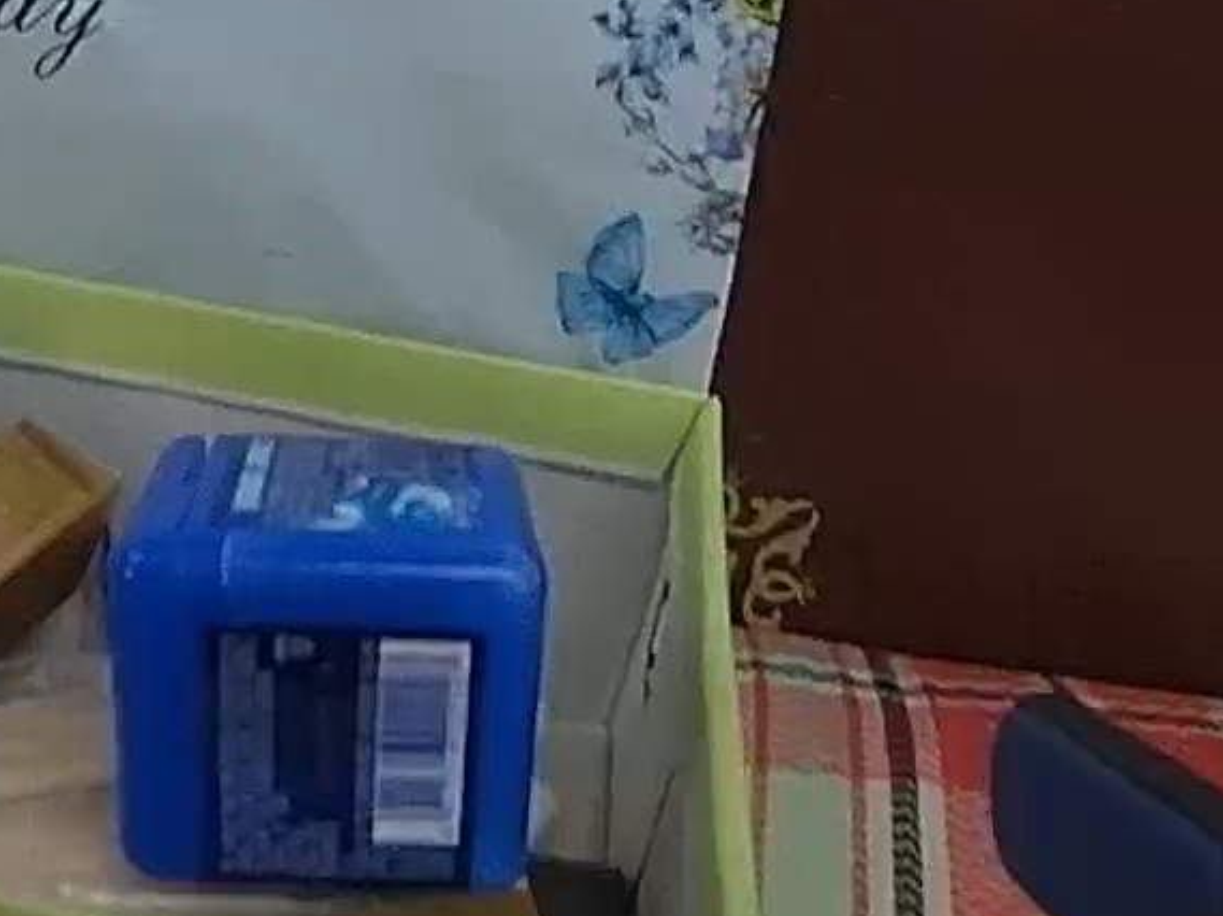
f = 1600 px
1. Can the hand, opened 10 centimetres, get around the blue cube?
Yes.
